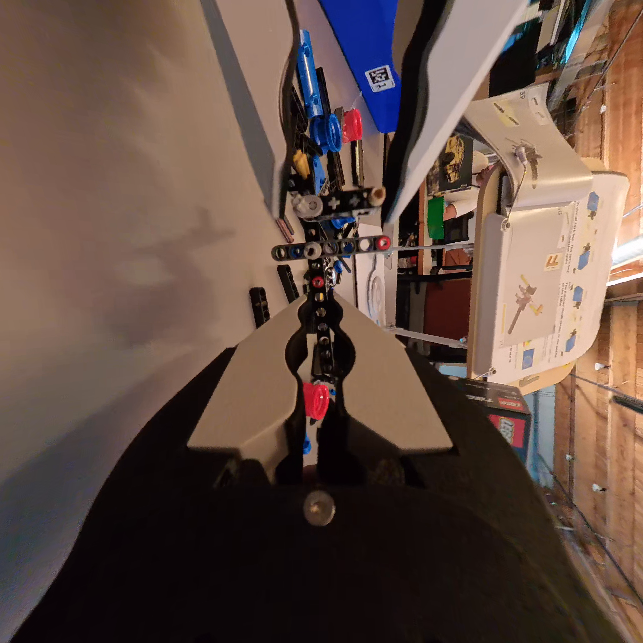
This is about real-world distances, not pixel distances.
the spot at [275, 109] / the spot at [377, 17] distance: 31 cm
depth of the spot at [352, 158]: 35 cm
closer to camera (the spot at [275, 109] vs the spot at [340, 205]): The spot at [275, 109]
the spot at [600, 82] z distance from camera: 456 cm
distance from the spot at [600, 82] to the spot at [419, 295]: 650 cm
